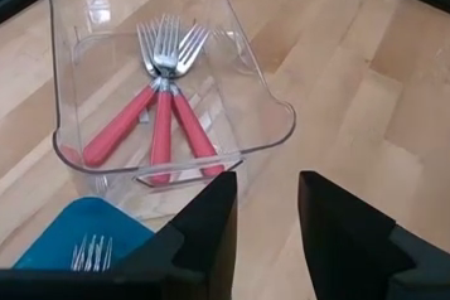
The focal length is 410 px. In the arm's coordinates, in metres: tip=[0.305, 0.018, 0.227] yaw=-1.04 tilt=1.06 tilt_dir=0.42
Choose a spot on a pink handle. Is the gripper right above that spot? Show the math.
Pink handle: pixel (107, 139)
Spot straight below the gripper: below the image
Error right in the image: about -0.078 m
Error up in the image: about 0.169 m
Image right, in the arm's axes = (cos(yaw), sin(yaw)) = (cos(-1.04), sin(-1.04)) = (0.506, -0.862)
Image up, in the arm's axes = (-sin(yaw), cos(yaw)) = (0.862, 0.506)
Move = error right * image right + error up * image up = -0.078 * (0.506, -0.862) + 0.169 * (0.862, 0.506) = (0.106, 0.153) m
Target = tip + move = (0.305, 0.018) + (0.106, 0.153) = (0.411, 0.171) m
Distance to move = sqrt(0.106^2 + 0.153^2) = 0.186 m
Lined up (within 0.02 m)? 0.186 >= 0.02, so no
